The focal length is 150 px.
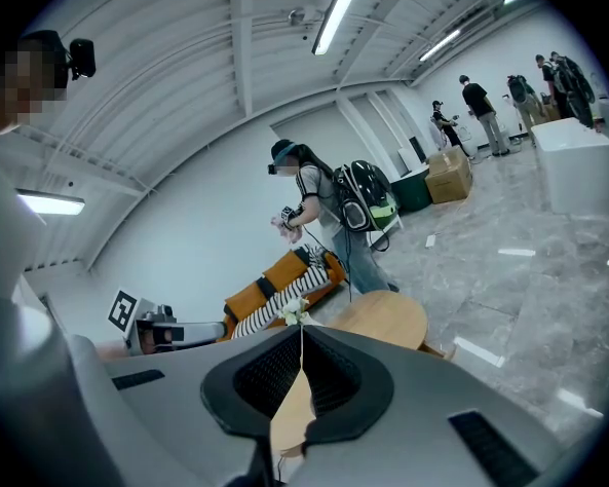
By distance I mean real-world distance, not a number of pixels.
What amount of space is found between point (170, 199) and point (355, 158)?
10.139ft

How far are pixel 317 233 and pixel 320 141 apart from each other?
1.629m

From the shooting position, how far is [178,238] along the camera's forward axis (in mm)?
1761

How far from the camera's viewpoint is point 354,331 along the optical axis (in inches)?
27.31

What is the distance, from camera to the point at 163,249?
1698 mm

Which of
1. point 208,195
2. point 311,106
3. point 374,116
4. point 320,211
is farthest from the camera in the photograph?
point 374,116

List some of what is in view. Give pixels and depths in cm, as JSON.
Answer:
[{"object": "table", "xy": [387, 313], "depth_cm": 66.2}]

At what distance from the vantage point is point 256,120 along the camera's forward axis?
201.4cm

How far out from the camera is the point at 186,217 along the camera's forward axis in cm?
179.0

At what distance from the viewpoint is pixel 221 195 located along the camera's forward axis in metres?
1.920

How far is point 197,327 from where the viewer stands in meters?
0.174

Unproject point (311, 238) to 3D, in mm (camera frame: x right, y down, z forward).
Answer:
(107, -69, 2294)

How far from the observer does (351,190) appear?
2.743ft

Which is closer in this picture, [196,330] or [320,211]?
[196,330]

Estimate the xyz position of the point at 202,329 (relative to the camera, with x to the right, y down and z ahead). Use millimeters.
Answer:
(-142, 119, 176)

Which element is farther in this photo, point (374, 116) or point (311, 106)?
point (374, 116)

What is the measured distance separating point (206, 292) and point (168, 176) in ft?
5.728

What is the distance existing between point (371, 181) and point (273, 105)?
2.208 metres
